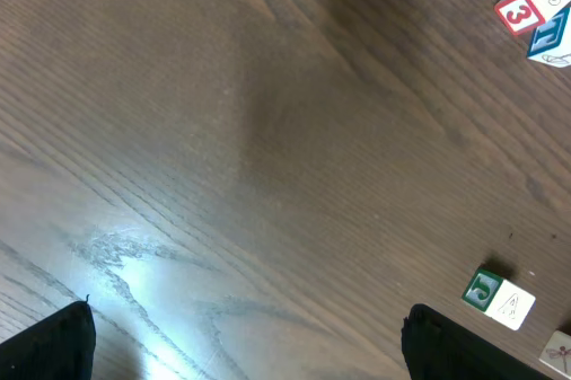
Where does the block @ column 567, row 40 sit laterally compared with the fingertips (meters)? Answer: Close to 0.226 meters right.
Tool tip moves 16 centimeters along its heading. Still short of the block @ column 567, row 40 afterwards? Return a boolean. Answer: True
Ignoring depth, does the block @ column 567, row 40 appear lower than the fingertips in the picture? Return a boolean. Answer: False.
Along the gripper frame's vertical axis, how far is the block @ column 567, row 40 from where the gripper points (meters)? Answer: The gripper should go 0.057 meters up.
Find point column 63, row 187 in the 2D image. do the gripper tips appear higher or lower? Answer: The gripper tips are lower in the 2D image.
